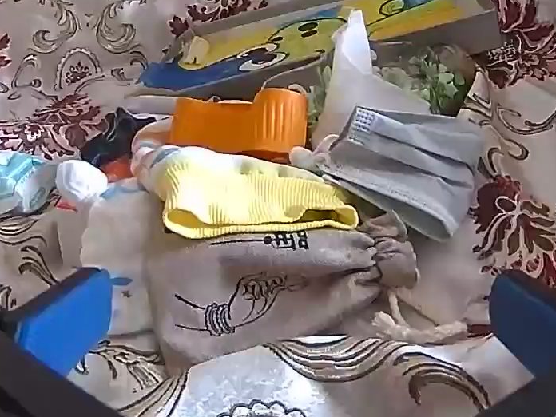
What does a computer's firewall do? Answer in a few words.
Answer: Blocks unwanted network traffic
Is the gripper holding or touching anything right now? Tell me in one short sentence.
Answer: The gripper's jaws are open and it doesn't seem to be holding anything.
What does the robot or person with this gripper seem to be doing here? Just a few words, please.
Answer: Sorting or picking up cluttered items
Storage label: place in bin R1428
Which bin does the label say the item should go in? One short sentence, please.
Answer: The item should go in bin R1428.
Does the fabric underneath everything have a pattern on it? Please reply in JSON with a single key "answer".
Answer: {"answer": "yes"}
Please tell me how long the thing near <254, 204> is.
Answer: 10.8 cm
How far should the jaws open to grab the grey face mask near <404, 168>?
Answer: 8.7 cm
